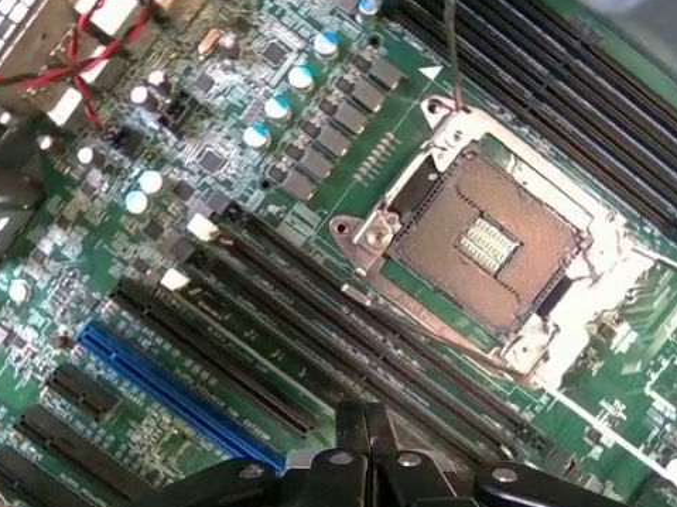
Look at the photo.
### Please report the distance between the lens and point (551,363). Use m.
0.202

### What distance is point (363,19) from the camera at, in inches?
8.0

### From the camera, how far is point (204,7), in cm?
20.5

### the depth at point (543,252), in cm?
21.0

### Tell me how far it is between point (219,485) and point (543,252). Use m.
0.155

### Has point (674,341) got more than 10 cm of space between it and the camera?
Yes

